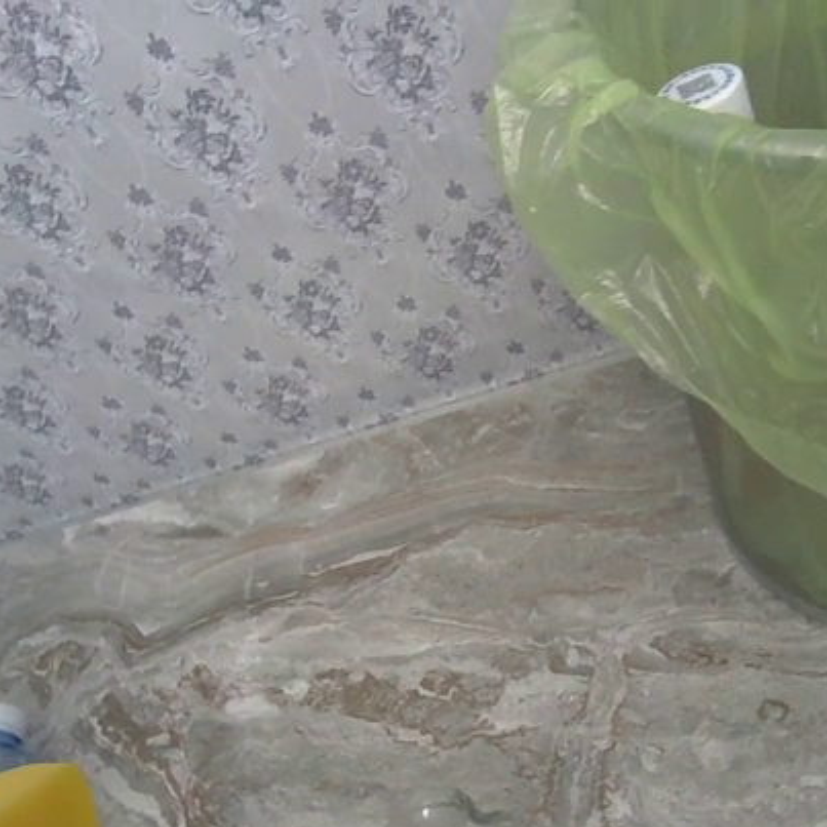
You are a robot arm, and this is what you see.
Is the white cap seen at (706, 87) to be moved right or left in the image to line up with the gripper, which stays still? left
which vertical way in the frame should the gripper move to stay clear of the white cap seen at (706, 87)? down
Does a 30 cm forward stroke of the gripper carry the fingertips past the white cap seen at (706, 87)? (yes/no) Yes
